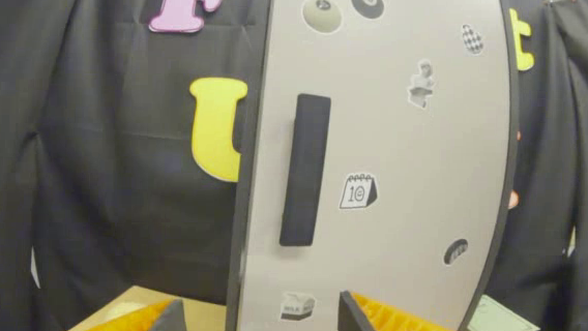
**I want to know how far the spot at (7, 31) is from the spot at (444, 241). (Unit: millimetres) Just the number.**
1269

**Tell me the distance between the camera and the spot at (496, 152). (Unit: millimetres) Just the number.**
480

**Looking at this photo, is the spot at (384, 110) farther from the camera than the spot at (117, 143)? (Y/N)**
N

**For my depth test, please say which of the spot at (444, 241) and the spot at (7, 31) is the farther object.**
spot at (7, 31)

